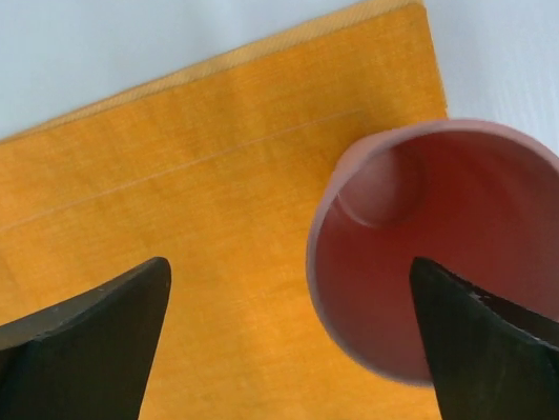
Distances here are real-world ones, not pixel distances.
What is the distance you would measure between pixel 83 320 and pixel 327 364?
0.676 feet

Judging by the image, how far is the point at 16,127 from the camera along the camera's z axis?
250 millimetres

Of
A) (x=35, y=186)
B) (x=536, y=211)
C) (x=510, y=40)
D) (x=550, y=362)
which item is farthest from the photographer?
(x=35, y=186)

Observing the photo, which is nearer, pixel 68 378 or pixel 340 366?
pixel 68 378

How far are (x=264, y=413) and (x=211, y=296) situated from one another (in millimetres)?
89

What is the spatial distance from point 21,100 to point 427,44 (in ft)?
0.779

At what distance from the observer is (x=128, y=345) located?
115mm

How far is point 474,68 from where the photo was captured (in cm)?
23.0

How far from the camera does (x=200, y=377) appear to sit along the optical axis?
274mm

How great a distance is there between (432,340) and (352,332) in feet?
0.085

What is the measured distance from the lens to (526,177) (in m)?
0.142

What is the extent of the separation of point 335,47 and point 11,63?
187 mm

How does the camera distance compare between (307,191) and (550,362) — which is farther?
(307,191)

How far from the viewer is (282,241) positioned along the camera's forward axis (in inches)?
10.00

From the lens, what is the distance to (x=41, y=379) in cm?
7.7

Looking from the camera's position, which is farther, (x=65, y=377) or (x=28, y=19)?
(x=28, y=19)

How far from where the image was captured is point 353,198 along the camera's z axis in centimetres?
24.6

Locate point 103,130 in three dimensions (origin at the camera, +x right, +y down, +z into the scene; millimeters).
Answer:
(-104, -47, 247)

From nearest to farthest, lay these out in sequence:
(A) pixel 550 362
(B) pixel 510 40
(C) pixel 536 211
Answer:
1. (A) pixel 550 362
2. (C) pixel 536 211
3. (B) pixel 510 40

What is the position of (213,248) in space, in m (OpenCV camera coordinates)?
(-0.040, 0.024, 0.257)

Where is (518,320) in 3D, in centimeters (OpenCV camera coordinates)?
(5.3, 2.4, 8.8)

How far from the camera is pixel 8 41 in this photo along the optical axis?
0.240m

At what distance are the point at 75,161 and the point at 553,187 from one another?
0.806 feet
